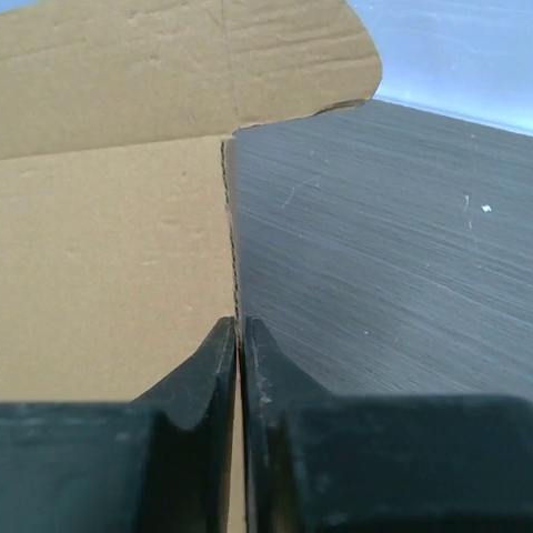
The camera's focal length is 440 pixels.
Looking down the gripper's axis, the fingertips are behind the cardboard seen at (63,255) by 5.1 cm.
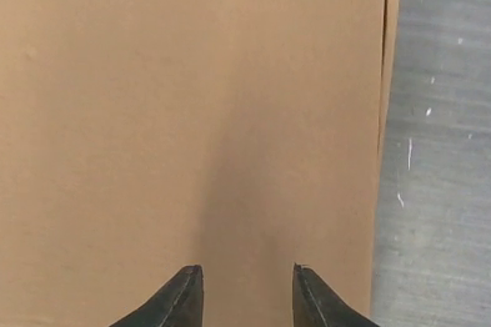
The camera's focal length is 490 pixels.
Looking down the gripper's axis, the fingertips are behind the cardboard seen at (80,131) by 8.5 cm.
